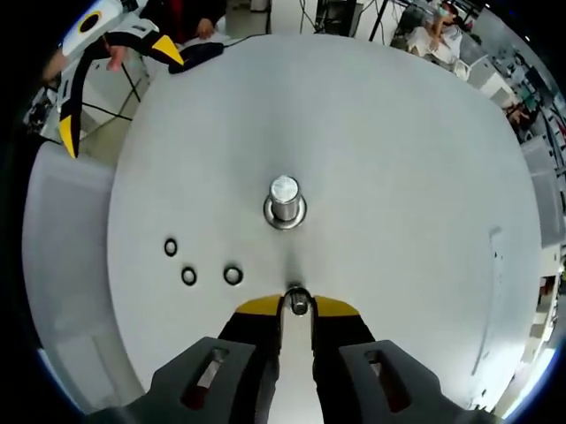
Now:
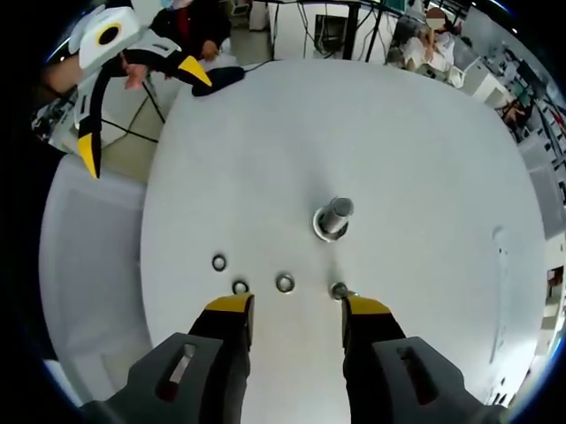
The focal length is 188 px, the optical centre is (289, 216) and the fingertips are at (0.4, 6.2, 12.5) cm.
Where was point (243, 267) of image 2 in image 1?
[193, 253]
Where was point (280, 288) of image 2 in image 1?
[228, 280]
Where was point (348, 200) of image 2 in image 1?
[292, 183]
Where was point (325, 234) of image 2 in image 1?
[278, 222]
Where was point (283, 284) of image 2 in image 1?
[231, 276]
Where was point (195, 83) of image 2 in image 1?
[168, 62]
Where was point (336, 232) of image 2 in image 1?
[290, 220]
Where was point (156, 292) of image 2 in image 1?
[118, 276]
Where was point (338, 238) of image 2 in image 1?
[293, 226]
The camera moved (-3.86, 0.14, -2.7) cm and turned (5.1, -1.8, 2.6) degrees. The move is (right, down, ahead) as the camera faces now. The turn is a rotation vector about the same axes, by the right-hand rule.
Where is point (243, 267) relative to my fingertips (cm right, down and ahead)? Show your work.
Match in image 1: (193, 253)
Lens distortion: too large to triangulate
Depth ~ 19.0 cm
Right of the camera ~ -4.9 cm
Down from the camera ~ 5.4 cm
Offset = (right, down, depth) - fingertips = (-4.9, 5.4, 19.0) - (0.4, 6.2, 12.5) = (-5.3, -0.8, 6.5) cm
Would closing now pinch that exact spot? no
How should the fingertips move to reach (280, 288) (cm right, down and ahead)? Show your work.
Match in image 1: (228, 280)
Lens distortion: too large to triangulate
Depth ~ 18.2 cm
Right of the camera ~ -0.9 cm
Down from the camera ~ 7.4 cm
Offset = (right, down, depth) - fingertips = (-0.9, 7.4, 18.2) - (0.4, 6.2, 12.5) = (-1.3, 1.2, 5.7) cm
Would closing now pinch that exact spot? no
